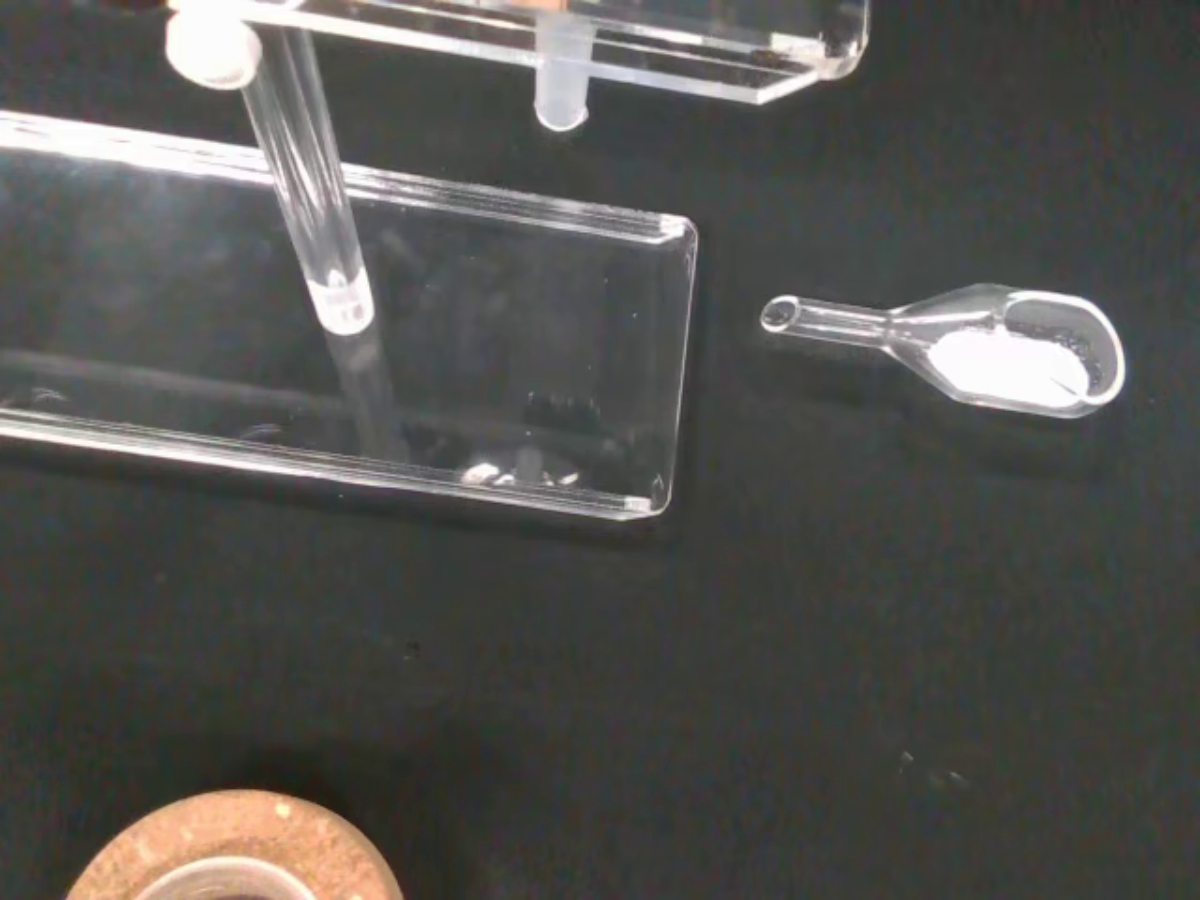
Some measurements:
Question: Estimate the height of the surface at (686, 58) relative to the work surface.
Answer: approximately 178 millimetres

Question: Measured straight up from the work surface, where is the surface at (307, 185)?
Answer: approximately 78 millimetres

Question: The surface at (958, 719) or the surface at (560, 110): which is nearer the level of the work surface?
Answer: the surface at (958, 719)

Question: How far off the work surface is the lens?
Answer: approximately 310 millimetres

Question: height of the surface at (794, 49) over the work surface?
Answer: approximately 183 millimetres

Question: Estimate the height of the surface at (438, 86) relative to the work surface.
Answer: approximately 0 millimetres

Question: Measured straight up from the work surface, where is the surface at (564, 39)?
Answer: approximately 177 millimetres

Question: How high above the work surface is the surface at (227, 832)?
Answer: approximately 19 millimetres

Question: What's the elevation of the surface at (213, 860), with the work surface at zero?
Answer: approximately 19 millimetres

